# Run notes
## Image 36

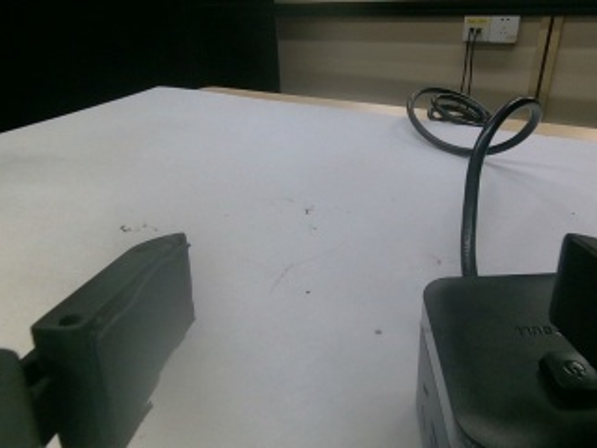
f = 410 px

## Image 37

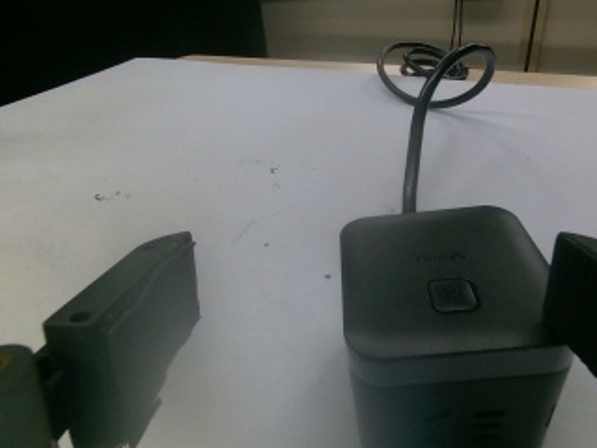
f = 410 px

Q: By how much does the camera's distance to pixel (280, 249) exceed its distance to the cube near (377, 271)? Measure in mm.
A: About 108 millimeters
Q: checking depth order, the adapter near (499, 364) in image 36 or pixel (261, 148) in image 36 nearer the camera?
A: The adapter near (499, 364) in image 36
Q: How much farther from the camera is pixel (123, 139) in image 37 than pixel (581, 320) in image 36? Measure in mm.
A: 320 millimeters
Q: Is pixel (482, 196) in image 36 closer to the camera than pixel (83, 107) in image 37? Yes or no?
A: Yes
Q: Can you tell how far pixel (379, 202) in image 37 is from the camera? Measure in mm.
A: About 247 millimeters
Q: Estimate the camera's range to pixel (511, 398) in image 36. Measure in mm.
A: About 90 millimeters
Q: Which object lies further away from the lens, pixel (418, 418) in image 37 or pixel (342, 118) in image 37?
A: Pixel (342, 118) in image 37
